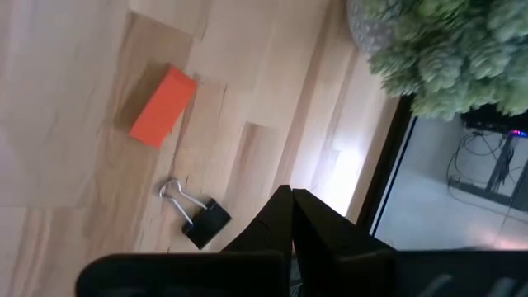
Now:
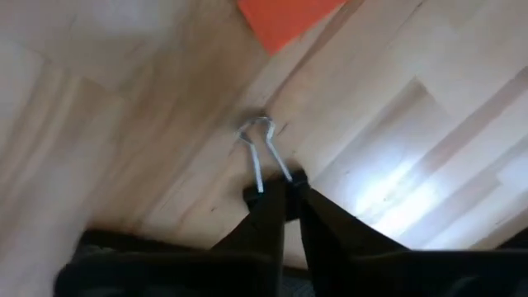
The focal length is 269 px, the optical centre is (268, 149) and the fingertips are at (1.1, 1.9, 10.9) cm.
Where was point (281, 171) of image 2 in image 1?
[199, 206]
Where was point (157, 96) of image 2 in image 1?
[104, 197]
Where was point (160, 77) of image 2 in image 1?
[102, 186]
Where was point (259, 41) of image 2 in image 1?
[148, 144]
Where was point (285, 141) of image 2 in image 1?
[191, 188]
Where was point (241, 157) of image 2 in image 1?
[170, 208]
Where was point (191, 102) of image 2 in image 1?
[126, 191]
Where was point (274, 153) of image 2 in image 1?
[188, 197]
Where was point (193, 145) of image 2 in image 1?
[137, 215]
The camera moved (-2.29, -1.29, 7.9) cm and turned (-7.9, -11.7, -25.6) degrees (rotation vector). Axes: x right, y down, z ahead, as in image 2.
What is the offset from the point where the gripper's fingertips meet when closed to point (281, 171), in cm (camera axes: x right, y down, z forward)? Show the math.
Same point in image 1: (199, 206)
Lens distortion: small
Without the rotation = (199, 206) rotated by (7.9, 11.7, 25.6) degrees = (245, 146)
Disparity in x = 245 - 281 = -36 px
Pixels from centre = 245 - 268 = -23 px
Depth = (focal length * move right - pixels from centre * move ahead) / disparity = (269 * (-2.29) - (-23) * 7.9) / (-36) = (-616.01 - (-181.7)) / (-36) = -434.31 / (-36) = 12.1 cm
Right of the camera = (x - centre x) * depth / focal length = (281 - 268) * 12.1 / 269 = 0.6 cm
Down from the camera = (y - centre y) * depth / focal length = (171 - 149) * 12.1 / 269 = 1.0 cm
Offset = (right, down, depth) - fingertips = (0.6, 1.0, 12.1) - (1.1, 1.9, 10.9) = (-0.5, -0.9, 1.2) cm
If I closed now, would that point be between the fingertips? maybe
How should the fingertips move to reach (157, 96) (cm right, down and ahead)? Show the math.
Same point in image 1: (104, 197)
Lens distortion: small, but the shift is too small to rely on once the turn is undone
Depth ~ 9.3 cm
Right of the camera = (x - centre x) * depth / focal length = (157 - 268) * 9.3 / 269 = -3.8 cm
Down from the camera = (y - centre y) * depth / focal length = (96 - 149) * 9.3 / 269 = -1.8 cm
Offset = (right, down, depth) - fingertips = (-3.8, -1.8, 9.3) - (1.1, 1.9, 10.9) = (-4.9, -3.7, -1.6) cm
If I closed now, would that point be between the fingertips? no
